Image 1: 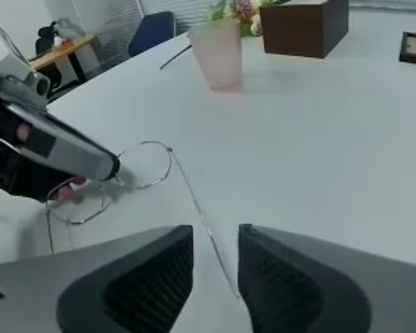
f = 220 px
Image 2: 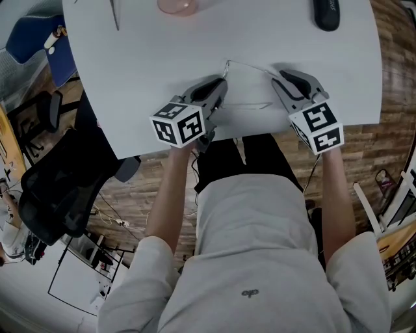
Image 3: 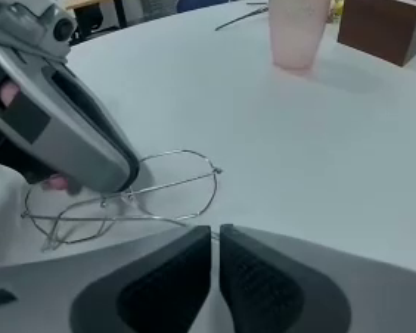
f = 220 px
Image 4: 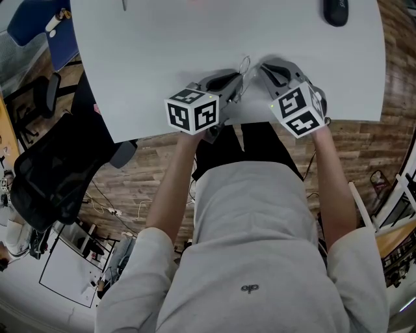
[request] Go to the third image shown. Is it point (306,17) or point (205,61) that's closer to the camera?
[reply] point (306,17)
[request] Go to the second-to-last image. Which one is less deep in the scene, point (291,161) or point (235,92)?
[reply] point (291,161)
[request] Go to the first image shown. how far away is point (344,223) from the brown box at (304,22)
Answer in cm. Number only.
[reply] 33.3
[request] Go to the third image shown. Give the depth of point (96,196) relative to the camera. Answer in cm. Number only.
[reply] 17.0
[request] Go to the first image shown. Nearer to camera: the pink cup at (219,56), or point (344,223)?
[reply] point (344,223)
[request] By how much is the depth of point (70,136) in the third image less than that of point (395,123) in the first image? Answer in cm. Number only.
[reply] 9.4
